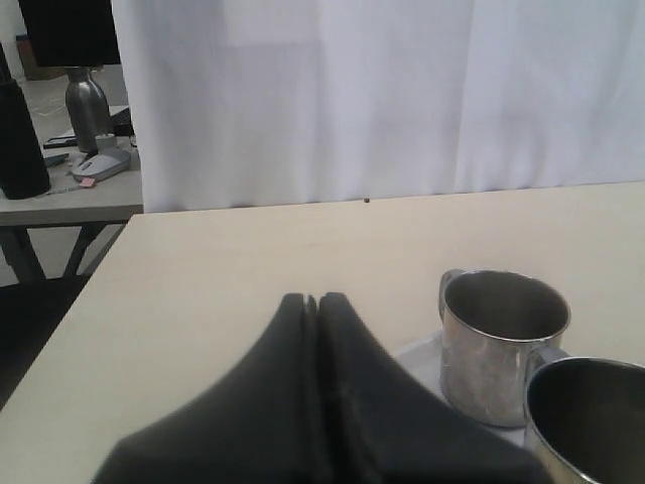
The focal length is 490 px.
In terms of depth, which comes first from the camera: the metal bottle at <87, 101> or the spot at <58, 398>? I'd say the spot at <58, 398>.
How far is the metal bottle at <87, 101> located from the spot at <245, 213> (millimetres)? Looks like 573 mm.
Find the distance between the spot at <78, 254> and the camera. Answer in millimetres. 1063 mm or so.
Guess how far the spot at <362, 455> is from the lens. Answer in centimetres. Around 5.4 cm.
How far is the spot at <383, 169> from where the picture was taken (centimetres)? It's about 69.1 cm away.
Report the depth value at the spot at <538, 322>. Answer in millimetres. I'd estimate 357 mm.
